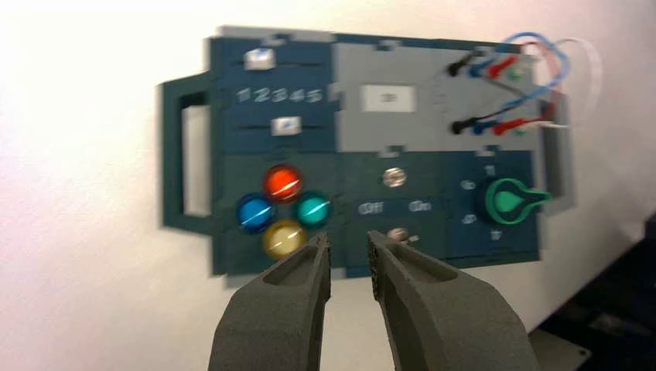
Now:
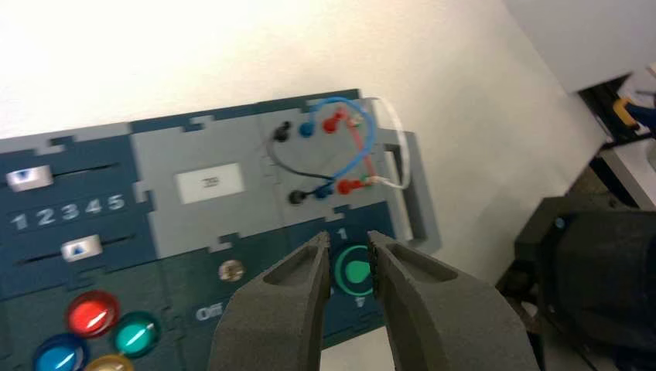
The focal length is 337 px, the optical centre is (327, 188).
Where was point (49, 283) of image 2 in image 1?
[255, 149]
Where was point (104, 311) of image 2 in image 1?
[291, 183]
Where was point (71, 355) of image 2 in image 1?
[266, 210]
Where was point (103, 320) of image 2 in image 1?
[290, 190]
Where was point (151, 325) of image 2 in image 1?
[325, 204]
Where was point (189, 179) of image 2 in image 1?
[373, 91]
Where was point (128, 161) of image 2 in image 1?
[329, 64]
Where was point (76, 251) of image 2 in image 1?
[287, 124]
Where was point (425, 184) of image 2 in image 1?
[568, 146]
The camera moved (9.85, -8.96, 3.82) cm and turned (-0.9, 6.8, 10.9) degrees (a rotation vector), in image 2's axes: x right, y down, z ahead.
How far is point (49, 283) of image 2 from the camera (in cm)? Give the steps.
Match in image 1: (255, 149)
Lens distortion: small
Corrected for the turn = (255, 149) rotated by (0.9, -6.8, -10.9) degrees = (205, 161)
Disparity in x = 205 - 49 = 156 px
Pixels from centre = 205 - 327 = -122 px
Depth = (focal length * move right - pixels from centre * move ahead) / disparity = (337 * 9.85 - (-122) * 3.82) / 156 = (3319.45 - (-466.04)) / 156 = 3785.49 / 156 = 24.3 cm
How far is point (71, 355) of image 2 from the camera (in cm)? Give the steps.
Match in image 1: (266, 210)
Lens distortion: small
Corrected for the turn = (266, 210) rotated by (0.9, -6.8, -10.9) degrees = (229, 221)
Disparity in x = 229 - 71 = 158 px
Pixels from centre = 229 - 327 = -98 px
Depth = (focal length * move right - pixels from centre * move ahead) / disparity = (337 * 9.85 - (-98) * 3.82) / 158 = (3319.45 - (-374.36)) / 158 = 3693.81 / 158 = 23.4 cm
